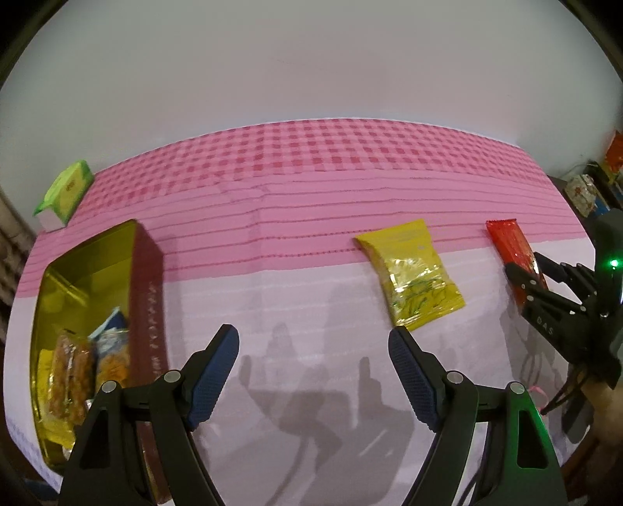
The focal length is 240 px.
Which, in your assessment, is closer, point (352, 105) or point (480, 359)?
point (480, 359)

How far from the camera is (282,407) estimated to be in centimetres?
14.4

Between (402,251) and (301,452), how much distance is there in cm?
17.5

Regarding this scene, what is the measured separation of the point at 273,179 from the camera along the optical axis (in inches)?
10.63

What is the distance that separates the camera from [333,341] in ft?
0.560

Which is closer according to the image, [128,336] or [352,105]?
[128,336]

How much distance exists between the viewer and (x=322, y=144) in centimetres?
31.5

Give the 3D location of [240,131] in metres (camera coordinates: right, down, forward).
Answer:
(-0.122, -0.226, 0.350)

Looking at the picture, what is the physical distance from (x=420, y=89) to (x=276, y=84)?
261 mm

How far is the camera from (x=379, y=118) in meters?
0.371

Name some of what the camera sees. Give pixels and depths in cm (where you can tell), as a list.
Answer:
- green tissue pack (66,191)
- dark red box (148,304): 15.8 cm
- yellow snack packet (413,276): 18.3 cm

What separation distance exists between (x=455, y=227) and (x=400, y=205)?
0.226 ft

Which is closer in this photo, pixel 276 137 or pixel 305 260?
pixel 305 260

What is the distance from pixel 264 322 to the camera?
7.03 inches

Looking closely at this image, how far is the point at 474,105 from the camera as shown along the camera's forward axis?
0.333m

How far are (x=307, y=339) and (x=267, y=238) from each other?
0.333 ft

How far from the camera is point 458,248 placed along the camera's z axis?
215 mm

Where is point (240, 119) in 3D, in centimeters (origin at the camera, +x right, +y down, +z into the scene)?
(-12.4, -25.1, 34.9)
